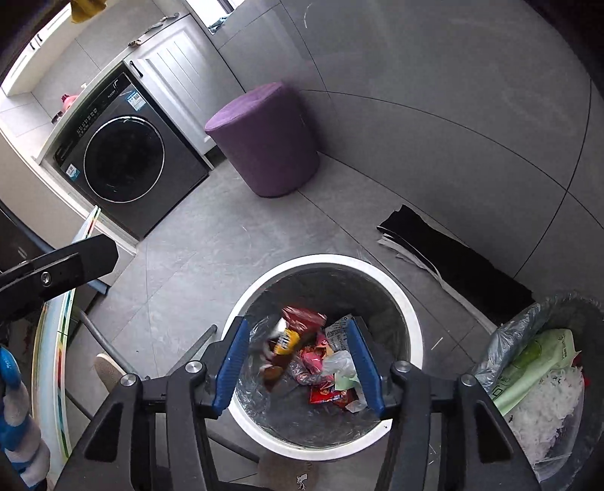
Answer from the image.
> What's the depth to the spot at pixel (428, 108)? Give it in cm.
about 29.5cm
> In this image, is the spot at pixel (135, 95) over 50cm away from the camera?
yes
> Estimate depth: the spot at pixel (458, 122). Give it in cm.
about 26.3cm
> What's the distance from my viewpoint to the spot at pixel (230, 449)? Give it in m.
about 0.429m
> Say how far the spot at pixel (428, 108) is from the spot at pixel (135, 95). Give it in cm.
about 121.2cm
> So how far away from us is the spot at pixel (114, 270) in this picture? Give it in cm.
about 112.5cm
